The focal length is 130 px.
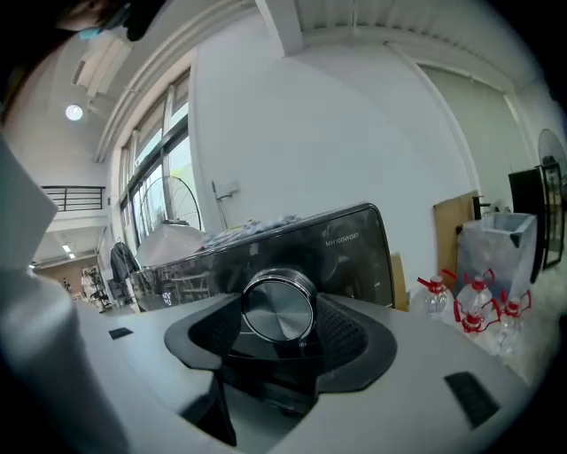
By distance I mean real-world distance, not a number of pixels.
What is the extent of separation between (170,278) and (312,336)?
0.191 metres

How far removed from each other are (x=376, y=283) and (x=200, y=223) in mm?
1318

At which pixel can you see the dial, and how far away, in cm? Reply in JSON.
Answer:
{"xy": [279, 306], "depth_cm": 9.6}

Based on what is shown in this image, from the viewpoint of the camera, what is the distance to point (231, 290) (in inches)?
4.78

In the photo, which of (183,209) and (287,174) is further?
(183,209)

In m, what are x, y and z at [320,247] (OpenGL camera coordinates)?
(0.031, -0.017, -0.107)

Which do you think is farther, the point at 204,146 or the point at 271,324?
the point at 204,146

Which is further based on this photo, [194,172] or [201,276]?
[194,172]

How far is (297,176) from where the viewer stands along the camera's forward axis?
0.818 meters

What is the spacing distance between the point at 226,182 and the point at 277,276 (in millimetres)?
1002

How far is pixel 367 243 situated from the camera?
3.94 inches

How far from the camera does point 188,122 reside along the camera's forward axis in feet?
3.215

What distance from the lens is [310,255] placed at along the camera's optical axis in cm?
10.9

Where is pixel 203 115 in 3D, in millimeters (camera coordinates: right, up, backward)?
(-741, 1049, -938)

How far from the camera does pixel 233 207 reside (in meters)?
0.937

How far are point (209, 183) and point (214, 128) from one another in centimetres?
49.2

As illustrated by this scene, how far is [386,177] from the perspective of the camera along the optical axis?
27.23 inches

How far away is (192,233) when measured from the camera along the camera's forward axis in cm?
28.7
